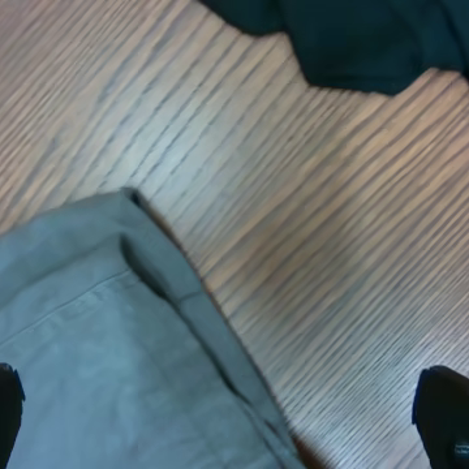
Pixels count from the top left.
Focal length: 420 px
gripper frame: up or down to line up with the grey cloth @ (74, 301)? down
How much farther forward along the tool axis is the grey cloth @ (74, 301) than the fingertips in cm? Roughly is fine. 14
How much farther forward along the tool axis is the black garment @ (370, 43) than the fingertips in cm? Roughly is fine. 18
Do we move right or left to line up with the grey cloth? left
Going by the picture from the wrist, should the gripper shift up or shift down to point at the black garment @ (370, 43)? up
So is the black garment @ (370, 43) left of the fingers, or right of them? right
